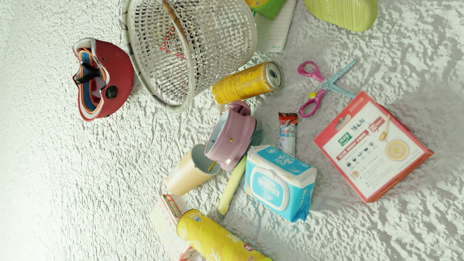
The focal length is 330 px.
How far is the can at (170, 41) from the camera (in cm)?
83.0
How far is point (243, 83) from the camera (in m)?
0.64
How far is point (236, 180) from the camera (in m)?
0.67
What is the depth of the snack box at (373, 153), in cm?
50.3
